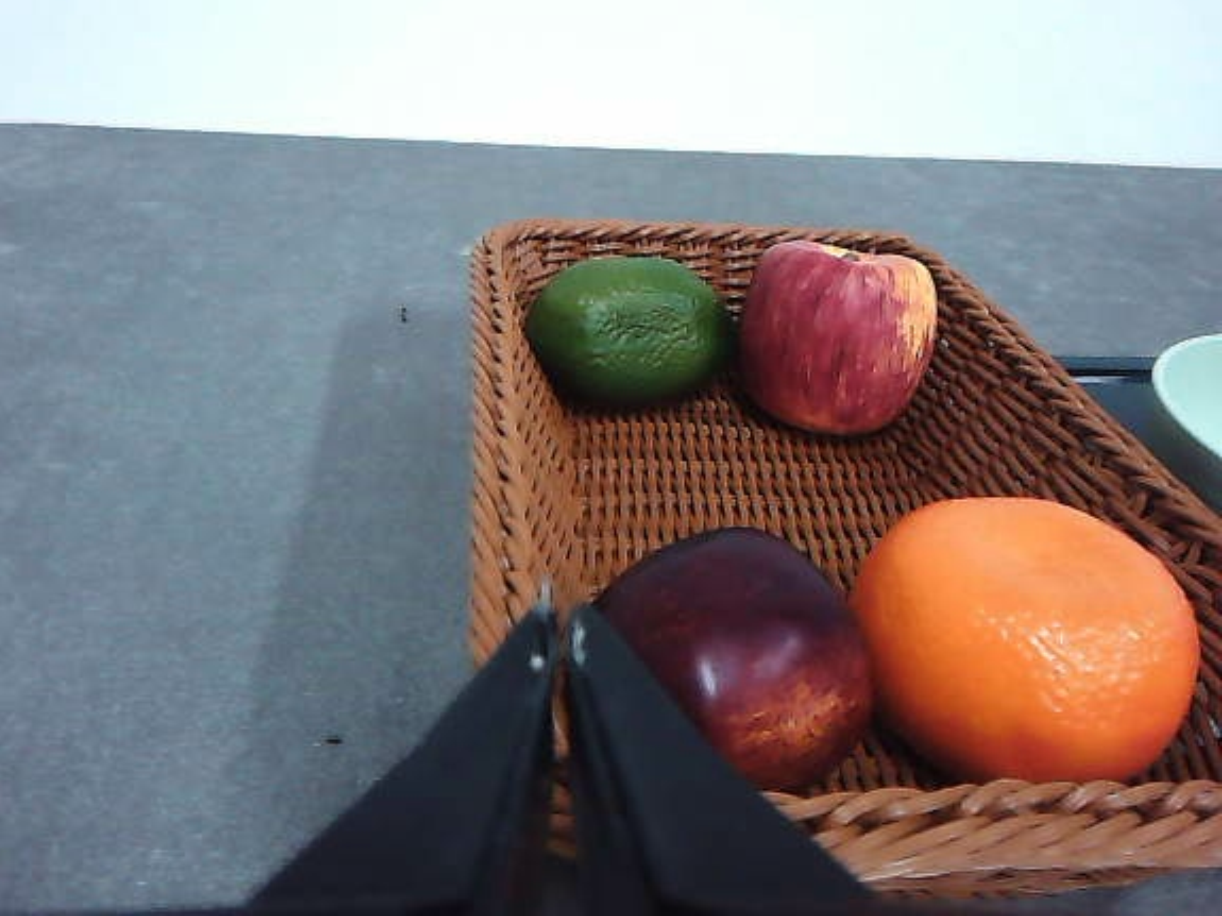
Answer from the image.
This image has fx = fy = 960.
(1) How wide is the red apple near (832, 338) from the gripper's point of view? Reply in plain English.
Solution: 3 inches
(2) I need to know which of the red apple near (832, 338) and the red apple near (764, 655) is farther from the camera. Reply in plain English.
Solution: the red apple near (832, 338)
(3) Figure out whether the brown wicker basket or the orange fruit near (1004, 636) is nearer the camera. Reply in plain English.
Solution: The closer one is the orange fruit.
